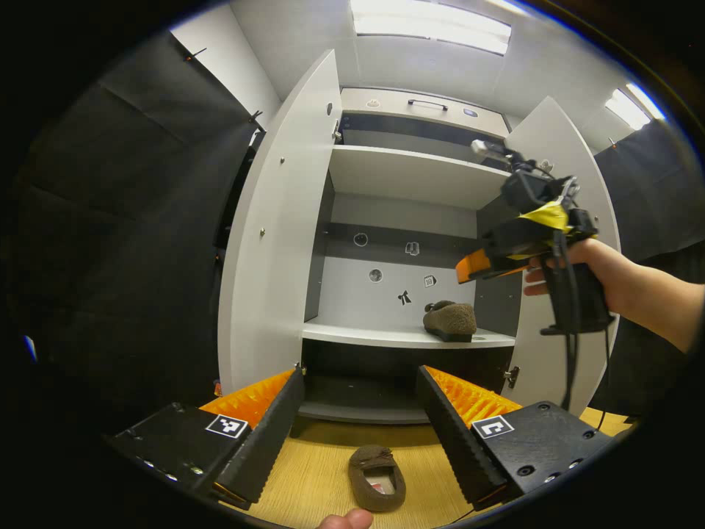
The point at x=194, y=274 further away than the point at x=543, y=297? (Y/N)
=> Y
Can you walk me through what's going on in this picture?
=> A white cabinet stands with its doors wide open, and a brown slipper-like item rests on one of its shelves while a similar one lies on the wooden surface in front. A person's hand on the right holds a black and orange gripper device near the shelf. Two more black and orange gripper jaws reach in from the bottom of the view.
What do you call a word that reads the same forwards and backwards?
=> It is called a palindrome.
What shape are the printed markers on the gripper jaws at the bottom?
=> They are square.
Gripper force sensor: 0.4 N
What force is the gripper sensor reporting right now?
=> The gripper force sensor reports 0.4 N.
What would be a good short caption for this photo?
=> Handheld grippers at work by an open white cabinet with brown slippers.
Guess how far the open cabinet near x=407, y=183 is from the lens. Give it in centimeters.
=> 60.5 cm
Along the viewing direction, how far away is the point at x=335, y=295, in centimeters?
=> 70.2 cm
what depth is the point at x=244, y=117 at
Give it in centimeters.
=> 81.7 cm
